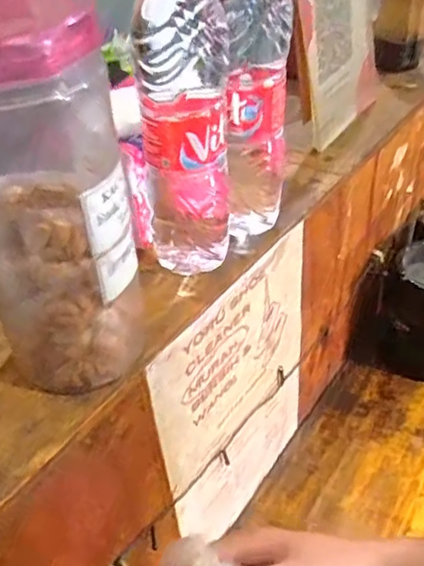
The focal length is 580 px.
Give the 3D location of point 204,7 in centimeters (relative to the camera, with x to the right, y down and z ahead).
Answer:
(-0.4, -15.7, 32.9)

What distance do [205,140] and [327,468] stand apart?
422 millimetres

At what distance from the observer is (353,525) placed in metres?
0.598

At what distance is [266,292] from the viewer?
49.4 centimetres

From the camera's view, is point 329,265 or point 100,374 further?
point 329,265

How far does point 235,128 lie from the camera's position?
417mm

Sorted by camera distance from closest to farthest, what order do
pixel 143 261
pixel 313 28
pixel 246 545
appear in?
pixel 246 545
pixel 143 261
pixel 313 28

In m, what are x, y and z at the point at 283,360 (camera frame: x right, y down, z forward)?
(0.070, 0.075, 0.574)

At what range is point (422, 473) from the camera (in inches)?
25.30

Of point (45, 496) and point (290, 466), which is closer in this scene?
point (45, 496)

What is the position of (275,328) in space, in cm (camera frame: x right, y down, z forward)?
(5.6, 4.1, 52.7)

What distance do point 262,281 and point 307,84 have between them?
208mm

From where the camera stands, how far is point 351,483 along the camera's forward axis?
63.2cm

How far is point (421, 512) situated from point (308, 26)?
0.490m

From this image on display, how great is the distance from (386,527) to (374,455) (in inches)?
3.35

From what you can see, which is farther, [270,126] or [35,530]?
[270,126]

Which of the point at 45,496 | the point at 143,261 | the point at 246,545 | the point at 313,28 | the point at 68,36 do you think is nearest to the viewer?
the point at 68,36

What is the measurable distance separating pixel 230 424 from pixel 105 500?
0.154 metres

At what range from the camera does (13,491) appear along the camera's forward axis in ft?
1.039

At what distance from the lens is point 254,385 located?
1.778 ft

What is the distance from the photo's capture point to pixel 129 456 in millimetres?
400

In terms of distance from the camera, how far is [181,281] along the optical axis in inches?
17.45

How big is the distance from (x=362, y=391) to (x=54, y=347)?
487 millimetres
